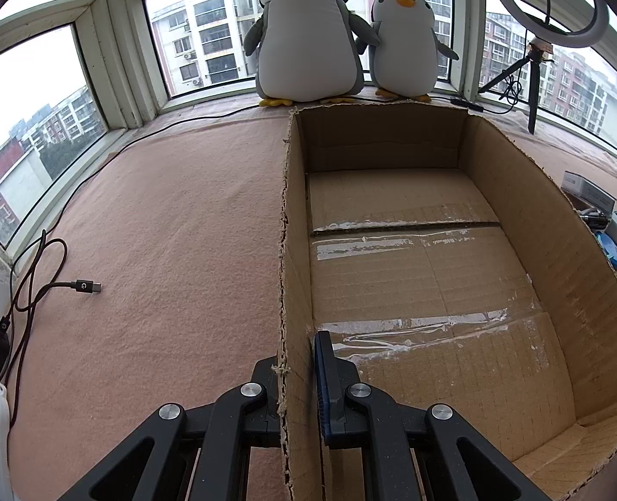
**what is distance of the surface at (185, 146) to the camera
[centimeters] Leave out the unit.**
32.6

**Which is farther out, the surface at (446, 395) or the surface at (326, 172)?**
surface at (326, 172)

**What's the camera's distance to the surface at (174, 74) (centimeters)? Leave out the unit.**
46.1

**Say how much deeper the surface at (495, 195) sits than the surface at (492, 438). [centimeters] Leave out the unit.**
9.6

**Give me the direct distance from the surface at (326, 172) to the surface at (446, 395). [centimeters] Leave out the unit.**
19.4

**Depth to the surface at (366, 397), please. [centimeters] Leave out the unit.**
7.2

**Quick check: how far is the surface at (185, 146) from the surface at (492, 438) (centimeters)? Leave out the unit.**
43.1

